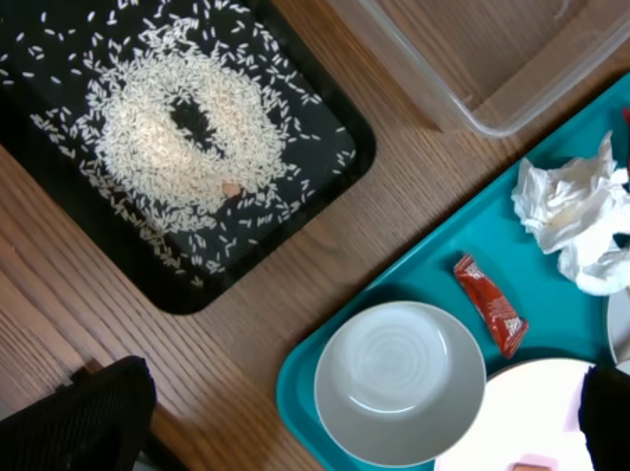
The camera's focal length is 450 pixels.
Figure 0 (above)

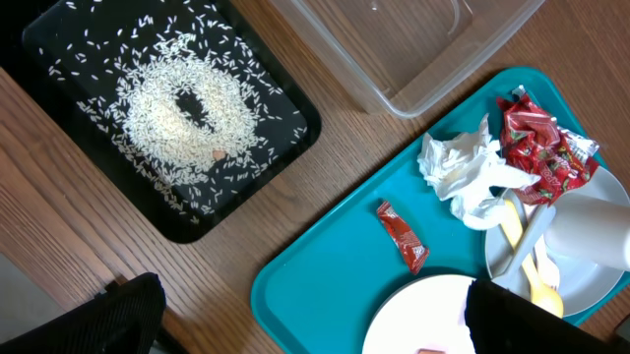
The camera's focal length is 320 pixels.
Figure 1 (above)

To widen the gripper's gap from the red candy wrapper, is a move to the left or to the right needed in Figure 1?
left

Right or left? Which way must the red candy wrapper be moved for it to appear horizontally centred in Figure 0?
left

